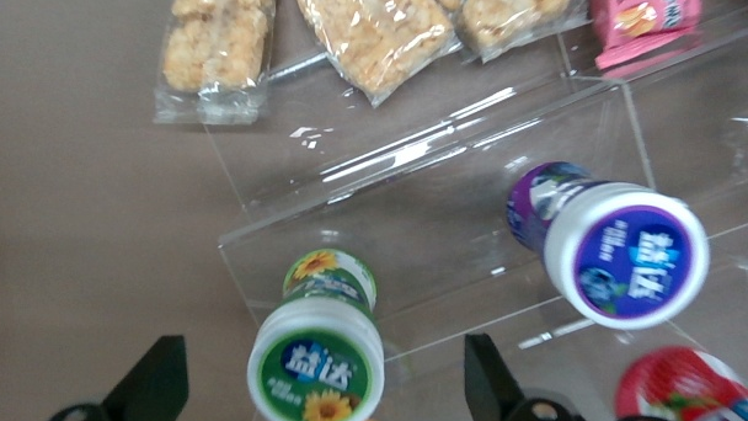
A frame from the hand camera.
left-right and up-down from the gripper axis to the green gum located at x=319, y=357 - Left by 0.2 inches and down by 0.8 inches.
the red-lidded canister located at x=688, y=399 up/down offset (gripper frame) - Down by 1.3 inches.
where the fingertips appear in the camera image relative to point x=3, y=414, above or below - Above.
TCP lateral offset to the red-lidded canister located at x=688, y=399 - Right by 5.2 inches.
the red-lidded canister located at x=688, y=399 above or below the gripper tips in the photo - Below.
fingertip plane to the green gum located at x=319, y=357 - 1.0 inches.
